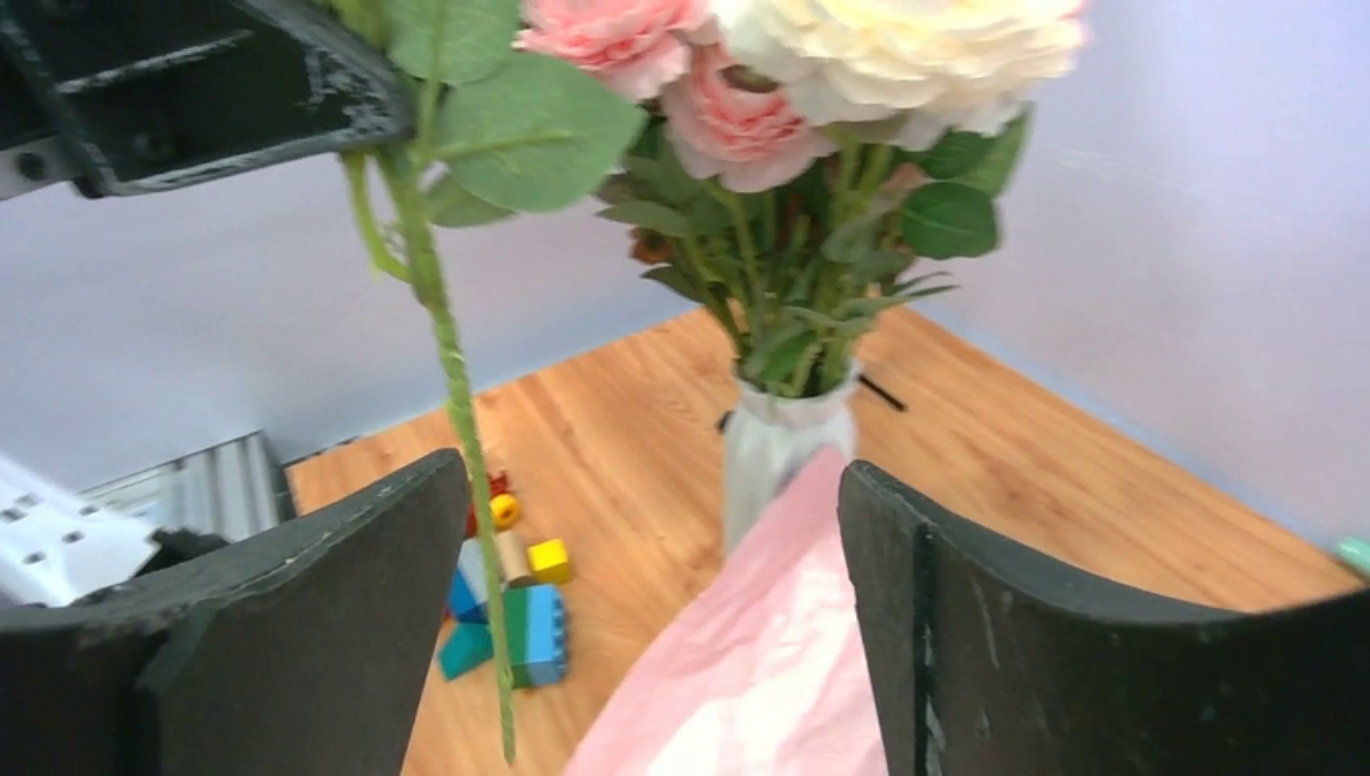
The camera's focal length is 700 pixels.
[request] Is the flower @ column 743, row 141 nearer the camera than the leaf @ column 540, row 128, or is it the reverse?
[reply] the leaf
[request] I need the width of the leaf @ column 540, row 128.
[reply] roughly 3.3 cm
